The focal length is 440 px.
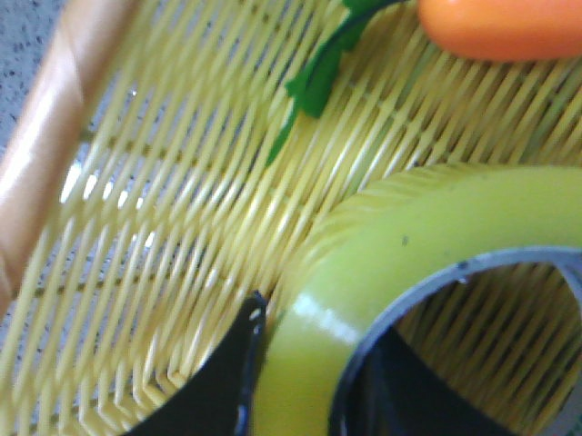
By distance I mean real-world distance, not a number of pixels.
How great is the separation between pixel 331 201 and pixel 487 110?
59mm

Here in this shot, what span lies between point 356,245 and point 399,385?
24 millimetres

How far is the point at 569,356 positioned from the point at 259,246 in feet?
0.363

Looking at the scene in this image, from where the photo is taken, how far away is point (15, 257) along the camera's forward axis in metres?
0.101

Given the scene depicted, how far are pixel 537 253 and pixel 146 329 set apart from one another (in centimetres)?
11.5

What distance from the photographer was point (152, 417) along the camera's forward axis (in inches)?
2.71

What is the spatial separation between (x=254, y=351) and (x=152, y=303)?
0.063 meters

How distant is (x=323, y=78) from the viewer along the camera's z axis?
137 millimetres

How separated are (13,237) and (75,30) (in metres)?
0.047

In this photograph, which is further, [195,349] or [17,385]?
[195,349]

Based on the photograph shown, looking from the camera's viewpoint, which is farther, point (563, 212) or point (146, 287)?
point (146, 287)

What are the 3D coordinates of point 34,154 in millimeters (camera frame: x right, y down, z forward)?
(-55, -11, 96)

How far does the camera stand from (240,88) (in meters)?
0.129

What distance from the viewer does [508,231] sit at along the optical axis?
0.074 meters

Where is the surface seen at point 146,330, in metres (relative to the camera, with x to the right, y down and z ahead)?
(-0.047, 0.039, 0.142)

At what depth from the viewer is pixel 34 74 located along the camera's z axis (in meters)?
0.164

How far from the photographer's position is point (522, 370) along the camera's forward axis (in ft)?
0.499

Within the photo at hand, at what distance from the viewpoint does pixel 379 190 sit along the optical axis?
0.115m

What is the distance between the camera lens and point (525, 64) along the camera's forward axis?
145mm

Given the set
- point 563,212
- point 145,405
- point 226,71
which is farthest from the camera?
point 145,405

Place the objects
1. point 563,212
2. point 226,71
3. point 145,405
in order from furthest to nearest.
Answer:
point 145,405 > point 226,71 > point 563,212

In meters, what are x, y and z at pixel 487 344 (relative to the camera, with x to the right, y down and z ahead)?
(0.065, 0.046, 0.152)

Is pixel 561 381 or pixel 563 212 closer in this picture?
pixel 563 212
